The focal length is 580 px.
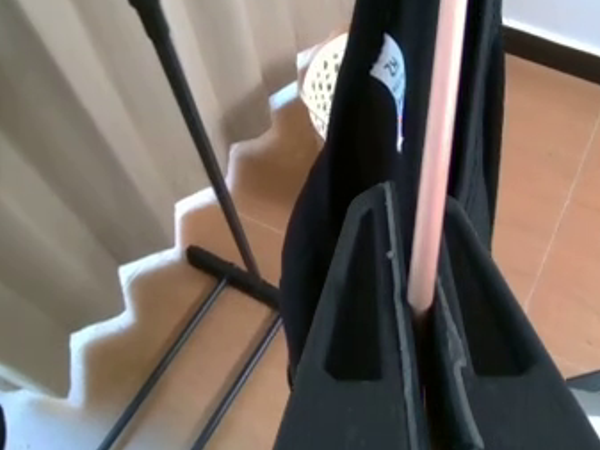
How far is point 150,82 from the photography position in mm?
1086

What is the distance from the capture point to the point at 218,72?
1239 millimetres

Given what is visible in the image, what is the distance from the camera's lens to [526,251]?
4.305 ft

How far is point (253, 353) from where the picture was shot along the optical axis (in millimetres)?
1256

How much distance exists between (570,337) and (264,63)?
3.084ft

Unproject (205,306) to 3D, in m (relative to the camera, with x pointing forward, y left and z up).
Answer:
(1.326, 0.209, -0.185)

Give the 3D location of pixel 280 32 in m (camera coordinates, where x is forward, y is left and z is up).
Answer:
(1.394, 0.044, 0.462)

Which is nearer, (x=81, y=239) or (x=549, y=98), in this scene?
(x=81, y=239)

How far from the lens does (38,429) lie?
125.2 centimetres

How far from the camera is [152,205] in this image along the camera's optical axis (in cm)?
125.2

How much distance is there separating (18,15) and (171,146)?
1.590 ft

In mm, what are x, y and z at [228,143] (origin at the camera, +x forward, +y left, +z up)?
(1410, 167, 197)

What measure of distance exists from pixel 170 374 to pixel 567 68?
130.5 cm

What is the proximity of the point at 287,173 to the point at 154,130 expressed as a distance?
448 mm

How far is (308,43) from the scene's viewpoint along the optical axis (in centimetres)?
155.7

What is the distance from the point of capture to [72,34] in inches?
35.08

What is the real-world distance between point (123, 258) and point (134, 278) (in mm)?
95

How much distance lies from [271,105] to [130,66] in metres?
0.534

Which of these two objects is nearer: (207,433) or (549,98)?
(207,433)

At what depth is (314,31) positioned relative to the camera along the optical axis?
1.558 meters
